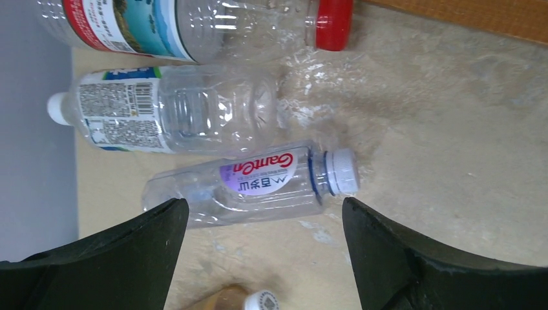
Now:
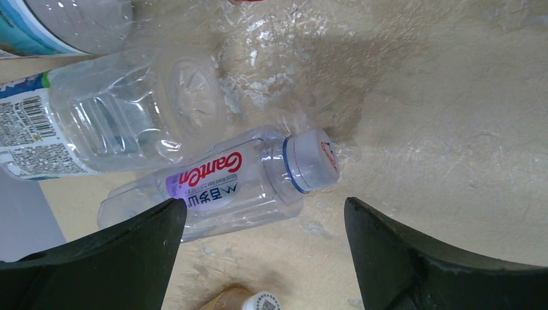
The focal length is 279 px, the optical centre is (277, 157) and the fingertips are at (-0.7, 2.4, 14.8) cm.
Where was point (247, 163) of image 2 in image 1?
[297, 162]
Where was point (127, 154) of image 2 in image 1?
[207, 137]
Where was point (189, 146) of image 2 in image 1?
[256, 141]
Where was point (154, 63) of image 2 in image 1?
[250, 76]
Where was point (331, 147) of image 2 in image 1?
[358, 164]
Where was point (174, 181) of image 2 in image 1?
[228, 169]
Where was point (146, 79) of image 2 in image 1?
[243, 86]
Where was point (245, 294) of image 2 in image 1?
[244, 293]
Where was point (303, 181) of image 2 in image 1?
[335, 185]
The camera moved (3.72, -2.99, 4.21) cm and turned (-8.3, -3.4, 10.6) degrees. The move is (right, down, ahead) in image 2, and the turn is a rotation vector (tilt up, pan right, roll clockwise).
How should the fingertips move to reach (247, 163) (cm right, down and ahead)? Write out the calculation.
In image 1: (297, 162)
Lens distortion: small
With the camera's turn undone = (297, 162) rotated by (8.3, 3.4, -10.6) degrees = (311, 116)
Disparity in x = 311 - 247 = 64 px
Pixels from centre = 311 - 277 = 34 px
Depth = (focal length * move right - pixels from centre * move ahead) / disparity = (279 * 3.72 - 34 * 4.21) / 64 = (1037.88 - 143.14) / 64 = 894.74 / 64 = 14.0 cm
Right of the camera = (x - centre x) * depth / focal length = (247 - 277) * 14.0 / 279 = -1.5 cm
Down from the camera = (y - centre y) * depth / focal length = (163 - 157) * 14.0 / 279 = 0.3 cm
From the fingertips = (right, down, depth) - fingertips = (-1.5, 0.3, 14.0) - (-0.7, 2.4, 14.8) = (-0.8, -2.1, -0.8) cm
Between the fingers? no
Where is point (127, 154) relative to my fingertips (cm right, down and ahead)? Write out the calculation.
In image 1: (207, 137)
Lens distortion: small
With the camera's turn undone = (207, 137) rotated by (8.3, 3.4, -10.6) degrees = (217, 108)
Disparity in x = 217 - 127 = 90 px
Pixels from centre = 217 - 277 = -60 px
Depth = (focal length * move right - pixels from centre * move ahead) / disparity = (279 * 3.72 - (-60) * 4.21) / 90 = (1037.88 - (-252.6)) / 90 = 1290.48 / 90 = 14.3 cm
Right of the camera = (x - centre x) * depth / focal length = (127 - 277) * 14.3 / 279 = -7.7 cm
Down from the camera = (y - centre y) * depth / focal length = (154 - 157) * 14.3 / 279 = -0.2 cm
From the fingertips = (right, down, depth) - fingertips = (-7.7, -0.2, 14.3) - (-0.7, 2.4, 14.8) = (-7.0, -2.6, -0.5) cm
Between the fingers? no
